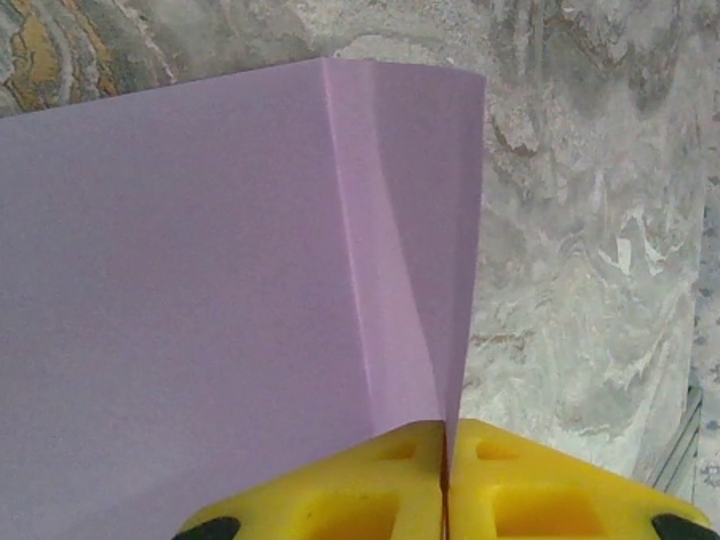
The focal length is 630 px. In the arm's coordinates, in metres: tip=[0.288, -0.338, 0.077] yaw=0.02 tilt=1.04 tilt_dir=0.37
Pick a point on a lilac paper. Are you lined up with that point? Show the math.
Lilac paper: pixel (193, 288)
Spot straight below the gripper: (198, 374)
Gap right in the image ≈ -0.001 m
Gap up in the image ≈ 0.018 m
Image right, in the arm's axes = (cos(yaw), sin(yaw)) = (cos(0.02), sin(0.02)) = (1.000, 0.020)
Image up, in the arm's axes = (-sin(yaw), cos(yaw)) = (-0.020, 1.000)
Move = gap right × image right + gap up × image up = -0.001 × (1.000, 0.020) + 0.018 × (-0.020, 1.000) = (-0.001, 0.018) m
Goal = tip + move = (0.288, -0.338) + (-0.001, 0.018) = (0.287, -0.320) m
Distance to move = √((-0.001)² + 0.018²) = 0.018 m
Lined up (within 0.02 m)? 0.018 < 0.02, so yes
